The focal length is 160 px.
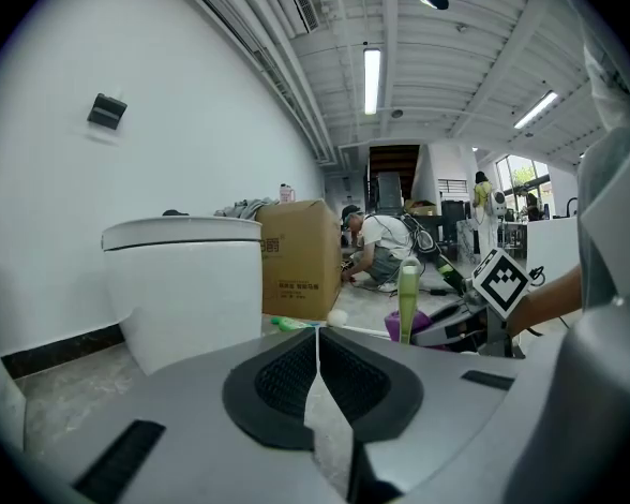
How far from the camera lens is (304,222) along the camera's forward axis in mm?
842

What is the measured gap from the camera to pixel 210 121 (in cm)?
91.0

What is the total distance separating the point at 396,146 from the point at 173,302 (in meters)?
4.619

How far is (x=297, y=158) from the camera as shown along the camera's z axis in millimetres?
2584

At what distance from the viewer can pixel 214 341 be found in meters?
0.270

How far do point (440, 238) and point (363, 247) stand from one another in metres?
2.802

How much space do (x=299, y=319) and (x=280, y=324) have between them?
154 millimetres

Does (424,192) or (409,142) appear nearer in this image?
(409,142)

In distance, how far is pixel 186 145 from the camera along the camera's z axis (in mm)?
776

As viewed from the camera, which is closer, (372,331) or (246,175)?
(372,331)

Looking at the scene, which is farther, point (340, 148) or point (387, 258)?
point (340, 148)

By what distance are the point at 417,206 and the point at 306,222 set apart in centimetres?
305.2

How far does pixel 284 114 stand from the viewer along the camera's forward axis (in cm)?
205.6

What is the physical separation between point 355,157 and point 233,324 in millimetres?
4491

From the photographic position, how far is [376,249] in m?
1.246

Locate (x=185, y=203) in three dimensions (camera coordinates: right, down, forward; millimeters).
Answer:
(-805, -302, 832)

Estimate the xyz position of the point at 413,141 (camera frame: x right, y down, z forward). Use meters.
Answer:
(2.155, -2.450, 2.817)

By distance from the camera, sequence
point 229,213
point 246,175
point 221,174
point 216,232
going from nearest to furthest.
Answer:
1. point 216,232
2. point 229,213
3. point 221,174
4. point 246,175

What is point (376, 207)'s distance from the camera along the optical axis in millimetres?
3677

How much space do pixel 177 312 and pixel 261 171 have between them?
1.753 m

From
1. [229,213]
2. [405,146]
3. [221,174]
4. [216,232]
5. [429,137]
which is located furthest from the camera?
[405,146]

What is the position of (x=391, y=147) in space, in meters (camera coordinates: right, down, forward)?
(1.862, -2.554, 3.314)

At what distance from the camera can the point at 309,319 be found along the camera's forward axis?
867 millimetres
